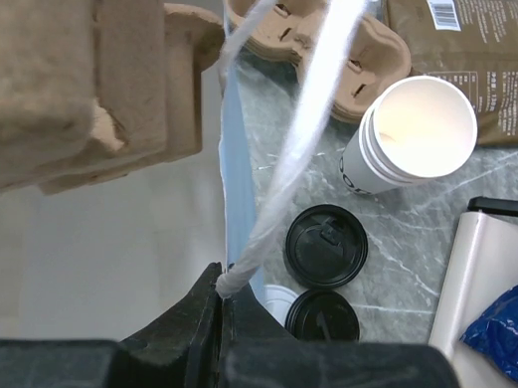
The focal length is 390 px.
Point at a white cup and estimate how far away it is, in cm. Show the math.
Position in the image: (416, 136)
Endpoints: (343, 153), (473, 112)
Size in the image = √((473 − 343)² + (153 − 112)²) = 136 px
Actual size ≈ 12.2 cm
Depth = focal length × actual size ÷ size in the image = 390 × 12.2 ÷ 136 = 35.0 cm
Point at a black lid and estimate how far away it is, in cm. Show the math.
Position in the image: (325, 244)
Endpoints: (284, 246), (367, 246)
Size in the image = 367 − 284 = 83 px
Actual size ≈ 9.2 cm
Depth = focal length × actual size ÷ size in the image = 390 × 9.2 ÷ 83 = 43.2 cm
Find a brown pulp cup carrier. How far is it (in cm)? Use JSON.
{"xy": [378, 62], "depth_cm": 43.7}
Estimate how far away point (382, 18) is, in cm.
48.6
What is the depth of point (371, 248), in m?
0.454
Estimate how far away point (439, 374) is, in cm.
3.2
